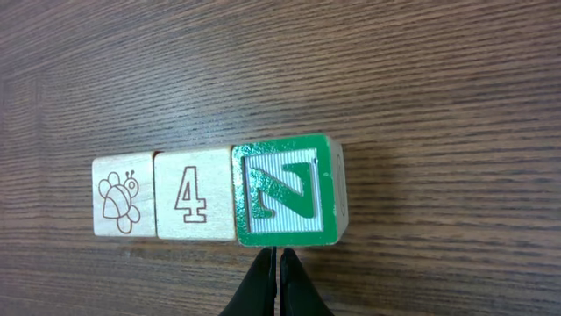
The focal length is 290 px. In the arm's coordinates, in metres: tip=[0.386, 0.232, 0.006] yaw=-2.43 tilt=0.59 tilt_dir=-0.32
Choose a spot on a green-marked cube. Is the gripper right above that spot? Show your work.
Green-marked cube: at (289, 169)
Where the gripper would land: (291, 250)
Error right in the picture: about 0.008 m
Error up in the picture: about 0.030 m
Picture right, in the arm's axes = (cos(yaw), sin(yaw)) = (cos(-2.43), sin(-2.43)) = (-0.757, -0.653)
Picture up, in the arm's axes = (-sin(yaw), cos(yaw)) = (0.653, -0.757)
Move = error right * picture right + error up * picture up = 0.008 * (-0.757, -0.653) + 0.030 * (0.653, -0.757) = (0.014, -0.028) m
New position = tip + move = (0.386, 0.232) + (0.014, -0.028) = (0.400, 0.204) m
Length of the move = sqrt(0.014^2 + (-0.028)^2) = 0.031 m
Lined up (within 0.02 m)? 0.031 >= 0.02, so no
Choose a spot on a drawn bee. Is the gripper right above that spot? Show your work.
Drawn bee: at (117, 193)
Where the gripper would land: (291, 250)
Error right in the picture: about -0.057 m
Error up in the picture: about 0.021 m
Picture right, in the arm's axes = (cos(yaw), sin(yaw)) = (cos(-2.43), sin(-2.43)) = (-0.757, -0.653)
Picture up, in the arm's axes = (-sin(yaw), cos(yaw)) = (0.653, -0.757)
Move = error right * picture right + error up * picture up = -0.057 * (-0.757, -0.653) + 0.021 * (0.653, -0.757) = (0.057, 0.021) m
New position = tip + move = (0.386, 0.232) + (0.057, 0.021) = (0.443, 0.253) m
Length of the move = sqrt(0.057^2 + 0.021^2) = 0.061 m
Lined up (within 0.02 m)? 0.061 >= 0.02, so no
